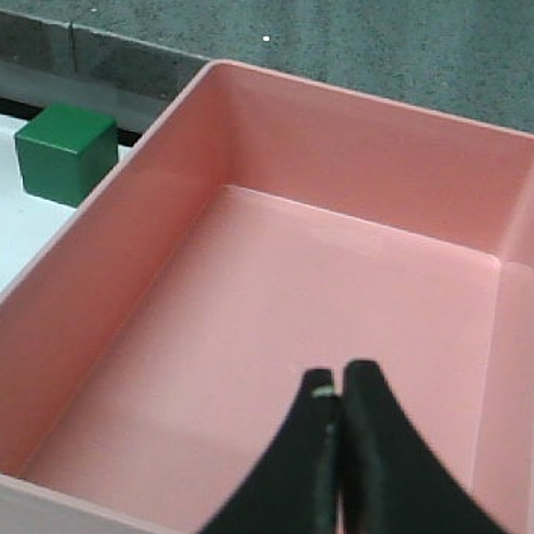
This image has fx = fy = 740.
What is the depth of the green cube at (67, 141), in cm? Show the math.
Physical size ≈ 6.8 cm
Opposite edges: (52, 201), (76, 108)
Size in pixels = √((76 - 52)² + (201 - 108)²) = 96 px
Depth = focal length × physical size / size in pixels = 740 × 6.8 / 96 = 52.4 cm
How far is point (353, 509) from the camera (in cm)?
9.3
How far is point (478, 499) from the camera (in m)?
0.371
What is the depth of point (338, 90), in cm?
49.2
